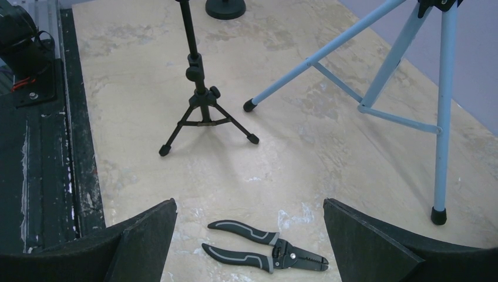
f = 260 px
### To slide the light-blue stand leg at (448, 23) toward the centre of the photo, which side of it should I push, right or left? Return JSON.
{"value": "right"}

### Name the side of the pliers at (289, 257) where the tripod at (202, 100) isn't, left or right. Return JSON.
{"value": "right"}

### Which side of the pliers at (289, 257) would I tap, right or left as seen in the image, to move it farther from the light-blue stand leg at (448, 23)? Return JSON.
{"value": "right"}

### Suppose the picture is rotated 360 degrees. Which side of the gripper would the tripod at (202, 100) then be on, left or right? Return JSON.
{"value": "left"}

